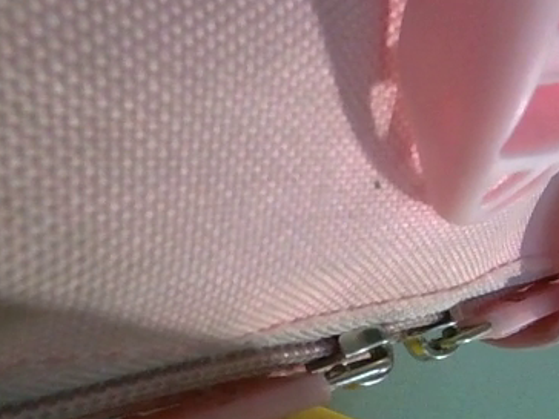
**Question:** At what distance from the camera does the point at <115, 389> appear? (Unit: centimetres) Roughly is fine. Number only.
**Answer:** 7

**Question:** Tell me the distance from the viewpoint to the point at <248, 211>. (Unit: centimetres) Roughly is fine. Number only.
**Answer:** 7

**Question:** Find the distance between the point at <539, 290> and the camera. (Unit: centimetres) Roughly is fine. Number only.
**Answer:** 9

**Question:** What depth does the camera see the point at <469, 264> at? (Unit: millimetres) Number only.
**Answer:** 88

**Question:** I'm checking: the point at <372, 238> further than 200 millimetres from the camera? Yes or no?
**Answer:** no

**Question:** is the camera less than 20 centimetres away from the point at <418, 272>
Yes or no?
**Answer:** yes

